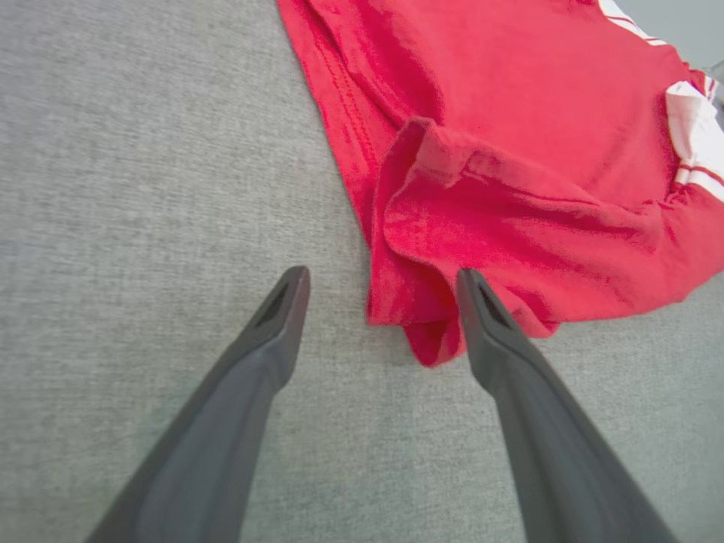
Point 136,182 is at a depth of 4.6 inches.
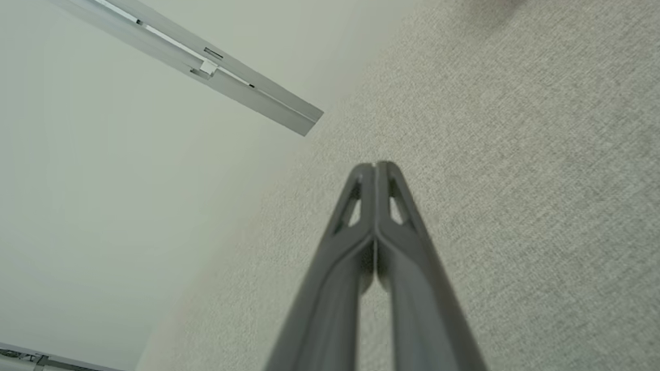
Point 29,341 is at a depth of 47.2 inches.
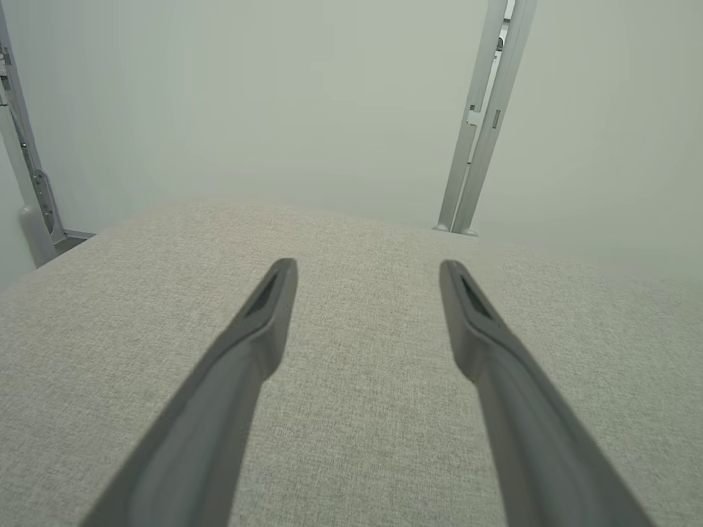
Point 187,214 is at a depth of 18.1 inches.
